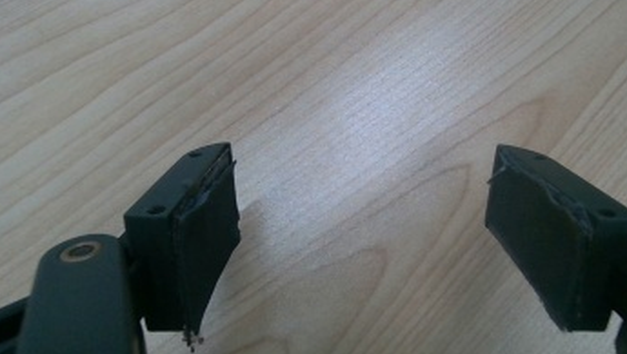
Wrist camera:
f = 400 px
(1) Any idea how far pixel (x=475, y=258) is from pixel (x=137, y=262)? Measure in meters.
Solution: 0.092 m.
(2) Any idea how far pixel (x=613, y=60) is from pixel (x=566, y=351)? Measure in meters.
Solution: 0.108 m.
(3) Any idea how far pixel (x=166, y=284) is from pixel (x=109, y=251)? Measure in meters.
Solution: 0.011 m.
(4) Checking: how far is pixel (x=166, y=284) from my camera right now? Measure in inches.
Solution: 2.9 in.
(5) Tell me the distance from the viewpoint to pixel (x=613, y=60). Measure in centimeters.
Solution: 14.1 cm.
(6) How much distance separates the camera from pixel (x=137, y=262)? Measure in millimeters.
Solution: 74 mm.
